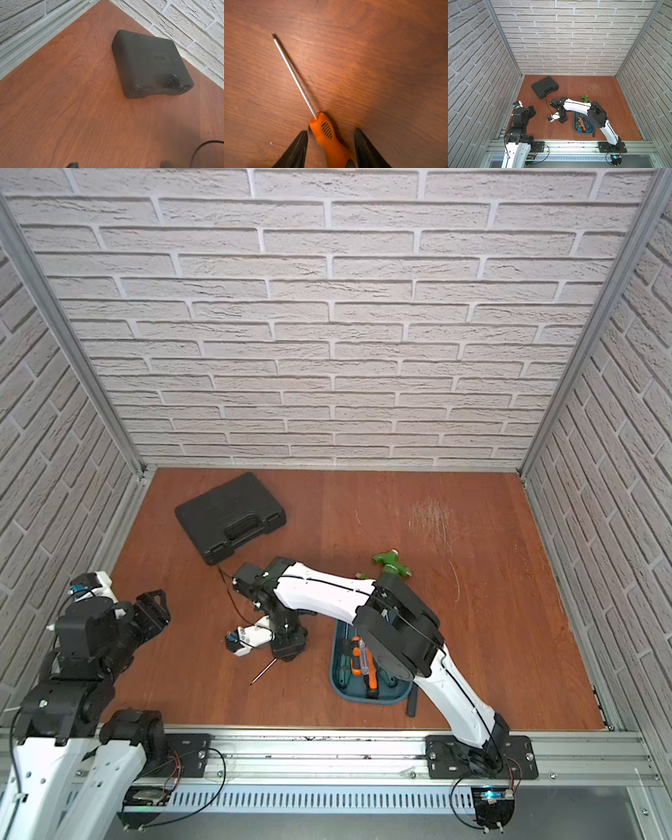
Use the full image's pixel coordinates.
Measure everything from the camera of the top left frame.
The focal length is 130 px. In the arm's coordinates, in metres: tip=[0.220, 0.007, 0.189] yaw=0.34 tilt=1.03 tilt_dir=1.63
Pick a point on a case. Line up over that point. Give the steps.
Case: at (149, 64)
Where the gripper would land: (81, 166)
Offset right in the image ≈ 0.142 m
Offset up in the image ≈ 0.229 m
Image right, in the arm's axes = (cos(yaw), sin(yaw)) = (cos(0.34), sin(0.34)) = (0.943, 0.333)
Image up, in the arm's axes = (-sin(yaw), cos(yaw)) = (-0.333, 0.943)
Move = offset right · image right + offset up · image up = 0.142 · (0.943, 0.333) + 0.229 · (-0.333, 0.943) = (0.058, 0.263) m
Goal = tip + move = (0.220, 0.007) + (0.058, 0.263) = (0.278, 0.270) m
Length of the move = √(0.058² + 0.263²) = 0.269 m
Lined up before moving (within 0.02 m)? 0.269 ≥ 0.02, so no
